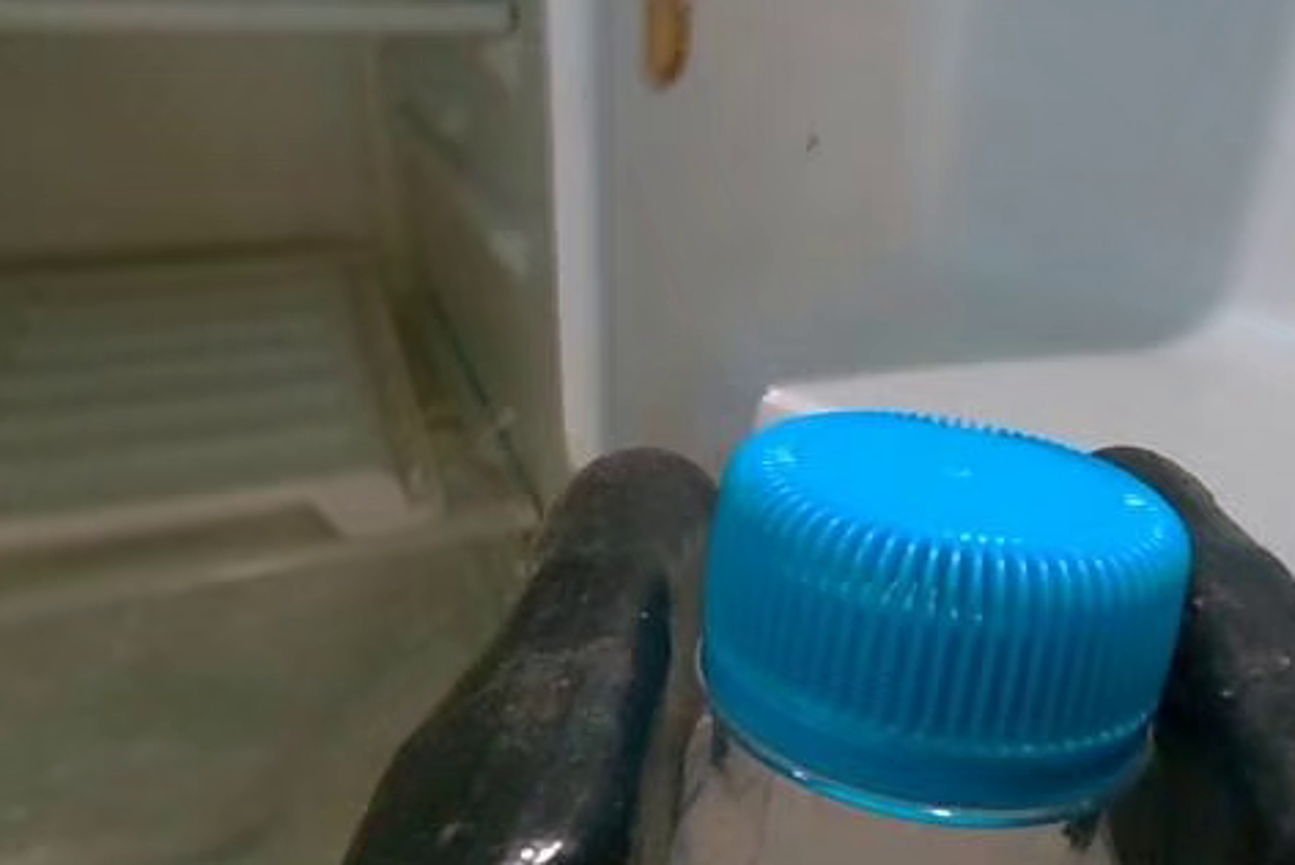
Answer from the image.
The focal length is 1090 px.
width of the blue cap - 2.9 centimeters.
